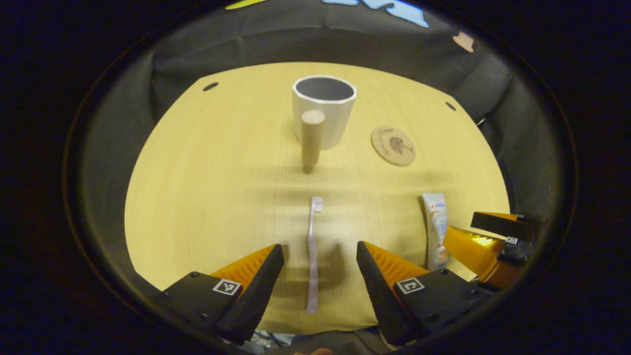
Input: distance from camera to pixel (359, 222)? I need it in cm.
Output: 19.7 cm, roughly.
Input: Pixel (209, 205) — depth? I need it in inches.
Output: I'd say 7.4 in.
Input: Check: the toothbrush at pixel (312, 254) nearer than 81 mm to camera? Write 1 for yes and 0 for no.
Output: 0
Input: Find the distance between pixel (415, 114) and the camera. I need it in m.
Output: 0.324 m from the camera.
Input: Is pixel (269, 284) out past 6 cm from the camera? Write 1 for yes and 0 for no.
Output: 1
